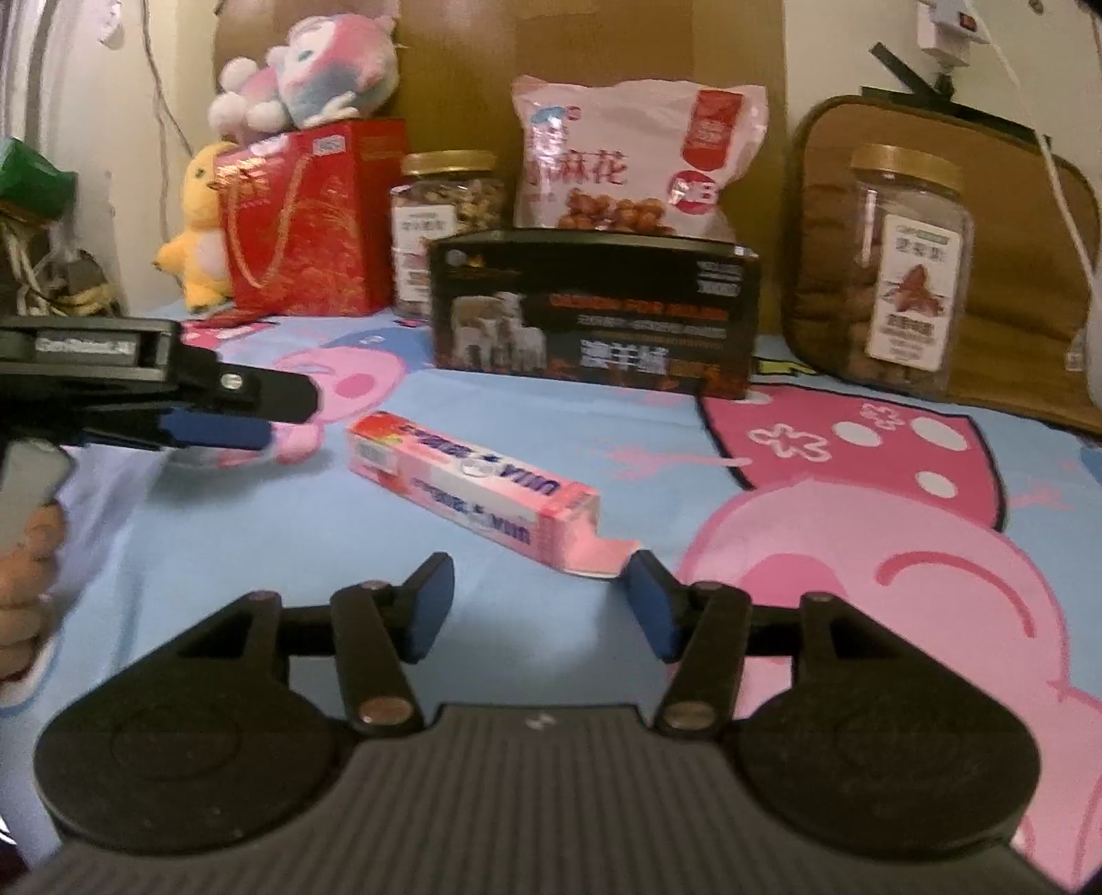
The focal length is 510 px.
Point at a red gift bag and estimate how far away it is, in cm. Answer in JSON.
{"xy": [304, 200], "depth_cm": 41.8}
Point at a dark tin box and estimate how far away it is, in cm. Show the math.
Pixel: (610, 309)
Opposite edges: (584, 381), (599, 233)
Apparent size = sqrt((599 - 584)**2 + (381 - 233)**2) = 149 px
Physical size ~ 8.7 cm
Distance from the camera = focal length * physical size / apparent size = 510 * 8.7 / 149 = 29.8 cm
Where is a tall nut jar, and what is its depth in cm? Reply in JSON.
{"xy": [901, 318], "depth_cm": 26.8}
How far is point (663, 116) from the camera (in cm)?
36.9
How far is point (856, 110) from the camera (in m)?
0.320
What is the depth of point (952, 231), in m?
0.228
